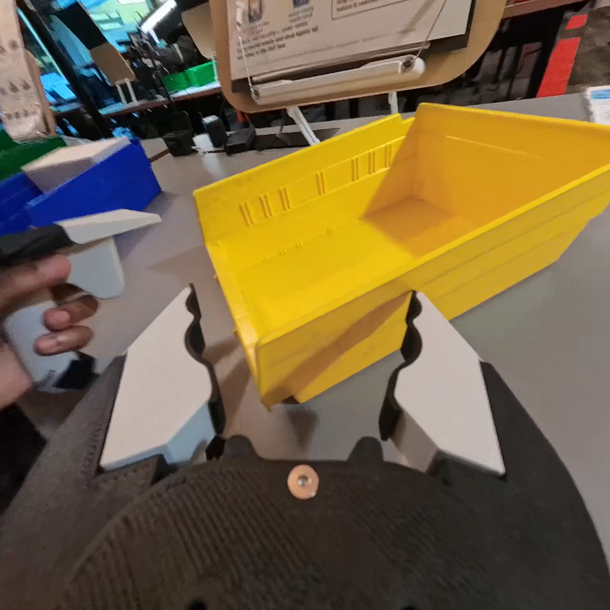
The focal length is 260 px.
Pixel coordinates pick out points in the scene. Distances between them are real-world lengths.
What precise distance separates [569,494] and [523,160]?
0.891 feet

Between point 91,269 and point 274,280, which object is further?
point 274,280

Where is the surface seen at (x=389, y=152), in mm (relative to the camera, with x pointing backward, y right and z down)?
(-301, 99, -179)

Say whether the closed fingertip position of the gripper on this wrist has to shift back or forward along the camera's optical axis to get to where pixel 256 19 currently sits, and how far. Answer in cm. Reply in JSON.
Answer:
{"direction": "forward", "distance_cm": 16.3}

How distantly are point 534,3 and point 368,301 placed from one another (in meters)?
1.77

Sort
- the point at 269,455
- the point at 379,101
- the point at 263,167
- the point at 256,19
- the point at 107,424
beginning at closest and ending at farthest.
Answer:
the point at 107,424
the point at 269,455
the point at 263,167
the point at 256,19
the point at 379,101

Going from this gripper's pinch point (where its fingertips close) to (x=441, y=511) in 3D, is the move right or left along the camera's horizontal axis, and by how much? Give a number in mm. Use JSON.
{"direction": "right", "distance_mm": 25}

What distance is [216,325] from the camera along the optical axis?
0.27 metres

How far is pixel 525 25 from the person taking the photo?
1143 millimetres

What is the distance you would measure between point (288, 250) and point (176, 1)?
2224 mm

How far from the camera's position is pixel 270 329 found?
0.24 metres

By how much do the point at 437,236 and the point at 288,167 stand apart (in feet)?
0.59

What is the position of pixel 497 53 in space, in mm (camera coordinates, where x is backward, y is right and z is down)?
(-3227, 2430, -3171)

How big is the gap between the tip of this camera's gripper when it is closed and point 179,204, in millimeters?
467

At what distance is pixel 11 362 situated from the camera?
18.2 cm

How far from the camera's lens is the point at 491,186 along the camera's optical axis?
0.834 ft

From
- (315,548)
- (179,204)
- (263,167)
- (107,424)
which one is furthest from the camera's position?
(179,204)

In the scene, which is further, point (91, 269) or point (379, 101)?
point (379, 101)

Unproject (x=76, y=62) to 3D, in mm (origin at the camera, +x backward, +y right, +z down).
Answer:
(-3928, -3508, -3728)

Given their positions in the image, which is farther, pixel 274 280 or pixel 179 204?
pixel 179 204

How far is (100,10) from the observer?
13.694ft

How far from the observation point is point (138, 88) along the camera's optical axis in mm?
2186

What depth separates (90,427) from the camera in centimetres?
6.3

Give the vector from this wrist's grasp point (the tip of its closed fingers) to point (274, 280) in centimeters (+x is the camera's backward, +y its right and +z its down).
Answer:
(-13.7, -3.4, -1.4)

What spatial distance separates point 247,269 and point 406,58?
10.96 inches

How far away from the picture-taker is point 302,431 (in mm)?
182

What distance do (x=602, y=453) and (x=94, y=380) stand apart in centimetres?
38.5
